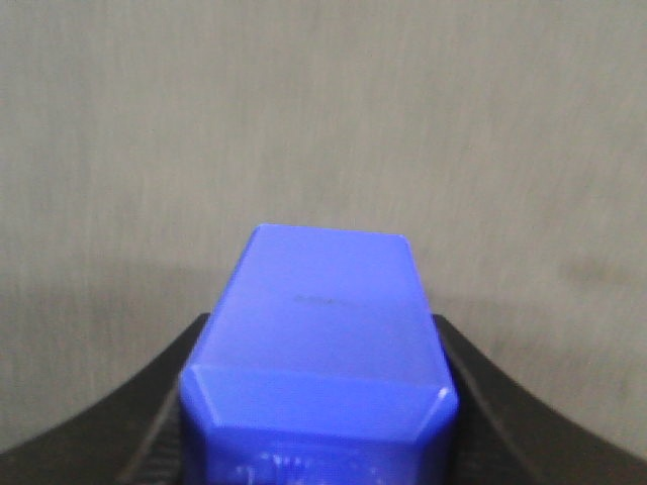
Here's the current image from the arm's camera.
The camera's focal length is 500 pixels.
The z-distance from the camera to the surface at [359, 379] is 0.08 m.
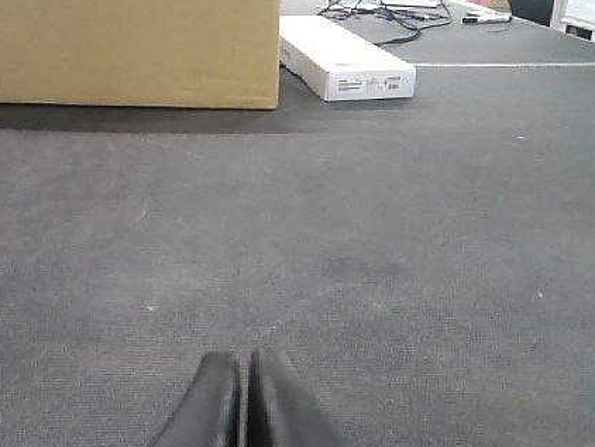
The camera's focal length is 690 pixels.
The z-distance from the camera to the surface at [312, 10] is 2.00 m.
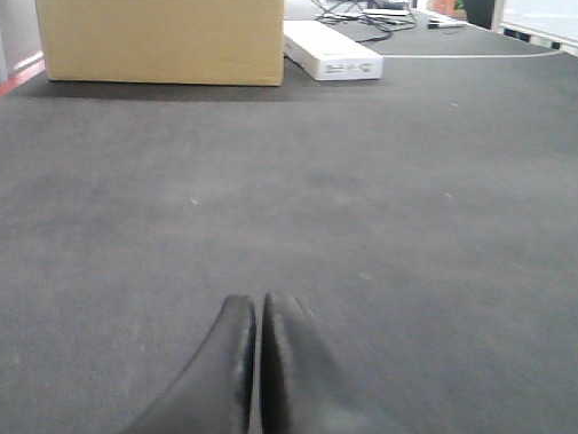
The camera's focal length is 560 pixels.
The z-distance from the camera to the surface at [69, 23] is 1.01 m.
